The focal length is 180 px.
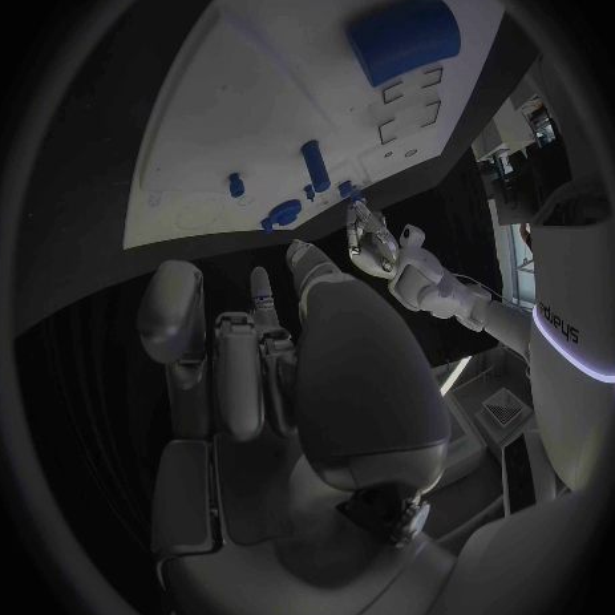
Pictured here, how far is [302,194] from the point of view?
279mm

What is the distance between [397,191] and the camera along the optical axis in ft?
1.577

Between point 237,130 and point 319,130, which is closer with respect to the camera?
point 237,130

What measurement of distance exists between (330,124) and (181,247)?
265 millimetres

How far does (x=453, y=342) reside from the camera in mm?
1140

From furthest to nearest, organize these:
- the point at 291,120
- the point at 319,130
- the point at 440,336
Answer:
the point at 440,336
the point at 319,130
the point at 291,120

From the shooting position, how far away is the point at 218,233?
0.903 ft

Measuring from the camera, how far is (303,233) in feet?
1.912

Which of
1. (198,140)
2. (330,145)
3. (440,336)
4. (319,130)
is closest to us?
(198,140)

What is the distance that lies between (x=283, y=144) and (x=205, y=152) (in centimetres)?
6.4

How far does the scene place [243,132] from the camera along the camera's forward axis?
0.309 ft

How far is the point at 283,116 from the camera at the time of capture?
3.77 inches

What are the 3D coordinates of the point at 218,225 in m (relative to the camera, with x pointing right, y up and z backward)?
(-0.136, 0.101, -0.242)

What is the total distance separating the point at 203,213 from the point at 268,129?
136mm

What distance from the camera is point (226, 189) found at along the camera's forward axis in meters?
0.147

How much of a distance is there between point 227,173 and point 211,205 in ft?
0.248

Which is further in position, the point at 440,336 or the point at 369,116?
the point at 440,336

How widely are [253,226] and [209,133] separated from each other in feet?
0.803

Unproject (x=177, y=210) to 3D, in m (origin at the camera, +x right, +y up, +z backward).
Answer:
(-0.142, 0.085, -0.153)

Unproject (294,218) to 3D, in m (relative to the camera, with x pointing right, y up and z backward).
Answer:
(-0.024, 0.133, -0.316)

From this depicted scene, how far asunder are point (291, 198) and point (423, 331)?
1.299 meters

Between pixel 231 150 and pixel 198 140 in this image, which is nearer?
pixel 198 140

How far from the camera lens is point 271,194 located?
0.764ft
